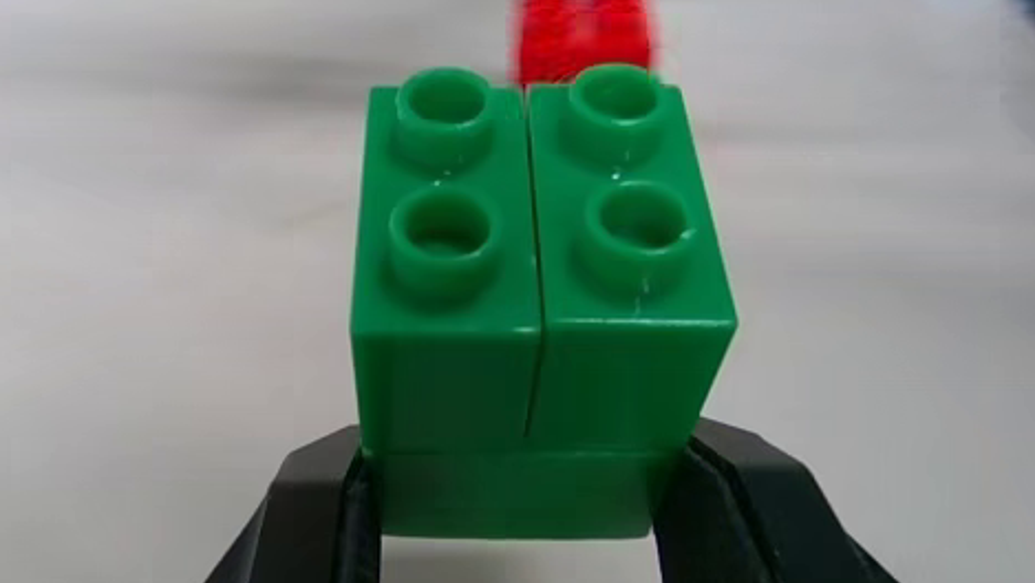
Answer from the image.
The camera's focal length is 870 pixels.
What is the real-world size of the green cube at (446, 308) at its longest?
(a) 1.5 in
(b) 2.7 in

a

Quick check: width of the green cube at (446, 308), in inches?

0.6 in

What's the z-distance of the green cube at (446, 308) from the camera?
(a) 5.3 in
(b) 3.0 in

b

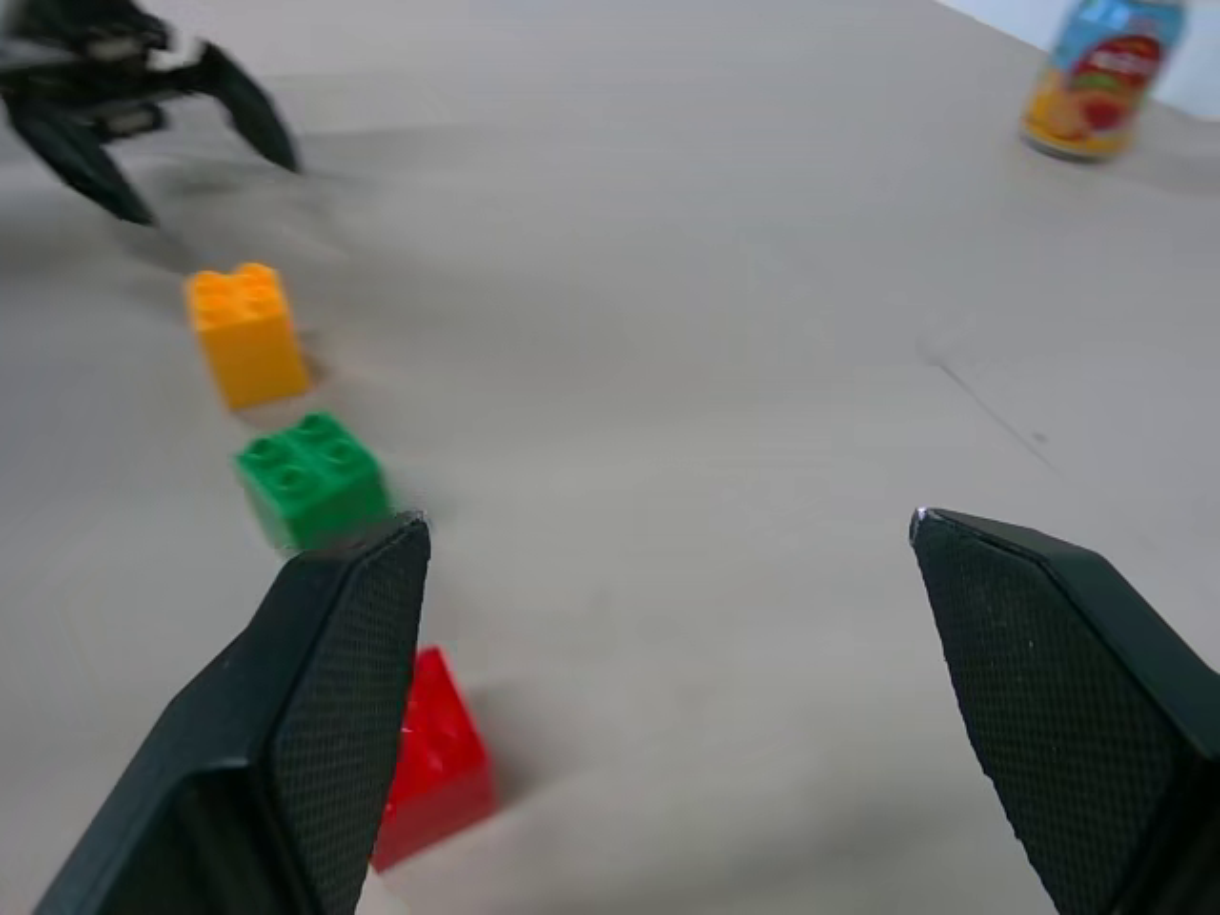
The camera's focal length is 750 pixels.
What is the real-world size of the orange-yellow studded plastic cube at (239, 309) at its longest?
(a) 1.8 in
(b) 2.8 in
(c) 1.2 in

a

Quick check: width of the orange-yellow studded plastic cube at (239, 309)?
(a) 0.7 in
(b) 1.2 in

b

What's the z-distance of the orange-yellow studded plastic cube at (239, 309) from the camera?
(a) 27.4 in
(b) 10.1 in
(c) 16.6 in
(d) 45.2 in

b

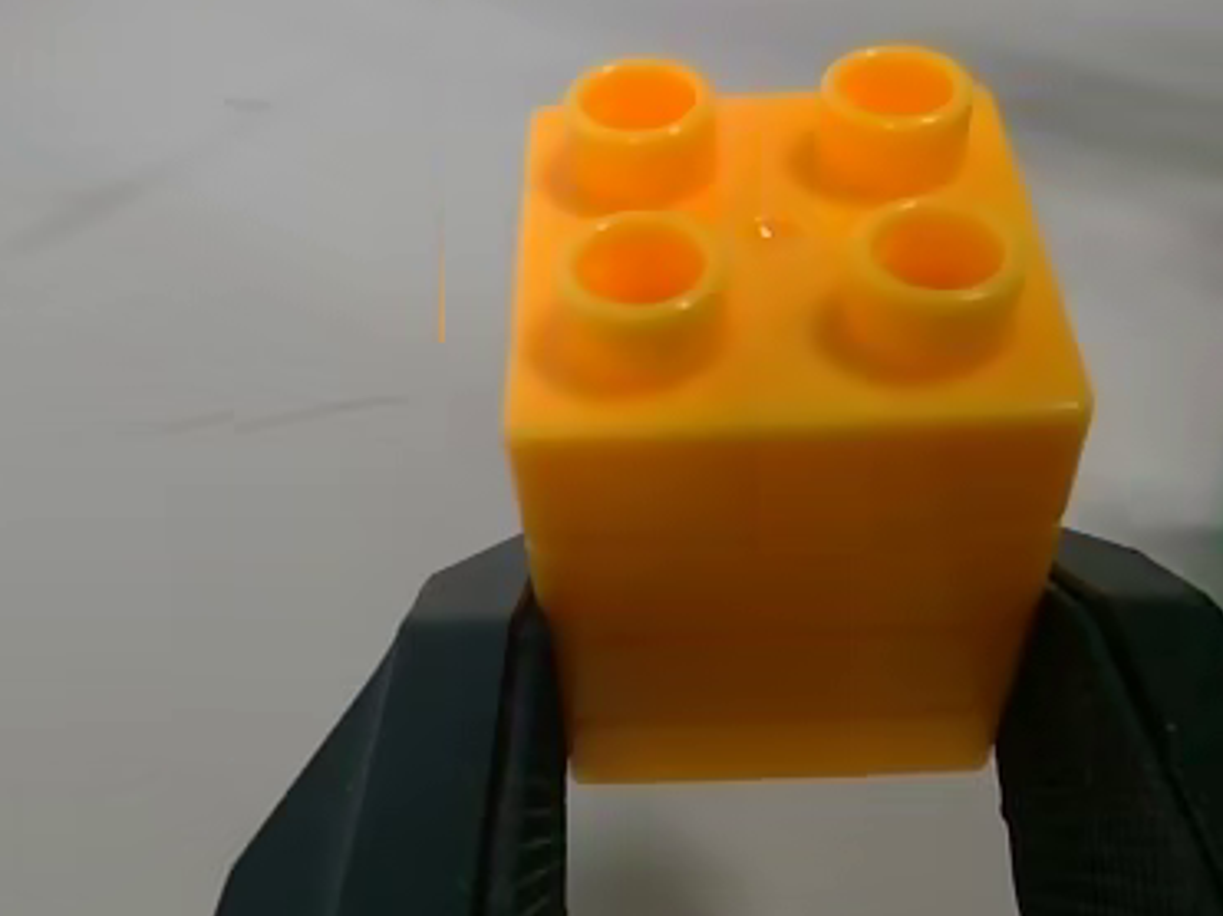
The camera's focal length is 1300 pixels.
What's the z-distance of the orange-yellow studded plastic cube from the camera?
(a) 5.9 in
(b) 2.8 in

b

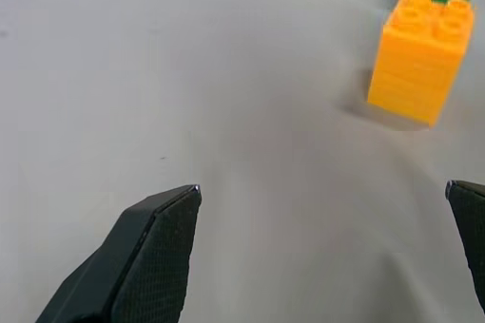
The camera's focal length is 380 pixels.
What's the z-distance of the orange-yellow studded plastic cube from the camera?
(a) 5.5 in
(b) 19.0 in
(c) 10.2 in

a

